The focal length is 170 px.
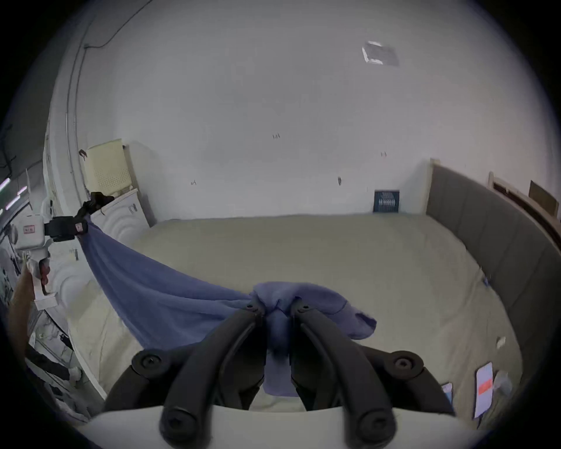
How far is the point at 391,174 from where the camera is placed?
0.824m

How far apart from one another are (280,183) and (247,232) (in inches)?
14.04

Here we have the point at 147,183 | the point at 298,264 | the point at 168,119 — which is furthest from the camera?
the point at 147,183

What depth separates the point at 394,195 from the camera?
874 millimetres

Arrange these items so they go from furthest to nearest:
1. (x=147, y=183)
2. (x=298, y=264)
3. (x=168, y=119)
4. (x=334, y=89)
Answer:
(x=147, y=183) → (x=168, y=119) → (x=334, y=89) → (x=298, y=264)

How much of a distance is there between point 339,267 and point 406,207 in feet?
2.470

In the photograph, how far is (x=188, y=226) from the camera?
1.061 meters

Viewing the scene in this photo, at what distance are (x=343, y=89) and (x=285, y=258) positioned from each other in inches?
35.96

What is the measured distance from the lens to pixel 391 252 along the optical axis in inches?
22.19

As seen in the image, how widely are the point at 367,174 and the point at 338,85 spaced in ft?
1.767

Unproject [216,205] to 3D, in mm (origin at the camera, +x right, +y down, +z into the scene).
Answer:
(-463, -139, 1129)

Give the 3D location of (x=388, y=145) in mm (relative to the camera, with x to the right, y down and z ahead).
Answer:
(618, -454, 752)

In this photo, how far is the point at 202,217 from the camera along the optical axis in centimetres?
120.2

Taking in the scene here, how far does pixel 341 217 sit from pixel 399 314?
0.645 metres

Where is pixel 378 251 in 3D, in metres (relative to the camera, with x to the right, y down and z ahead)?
(0.391, 0.108, 0.588)

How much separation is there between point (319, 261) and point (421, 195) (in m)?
0.879

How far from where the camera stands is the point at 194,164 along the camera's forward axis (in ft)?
3.285

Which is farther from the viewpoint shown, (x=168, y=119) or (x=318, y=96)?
(x=168, y=119)

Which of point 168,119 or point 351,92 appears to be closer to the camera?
point 351,92

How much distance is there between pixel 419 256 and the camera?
49.6 cm

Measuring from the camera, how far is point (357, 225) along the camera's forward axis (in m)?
0.804

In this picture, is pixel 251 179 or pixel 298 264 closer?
pixel 298 264

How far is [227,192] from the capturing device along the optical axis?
1.065 m
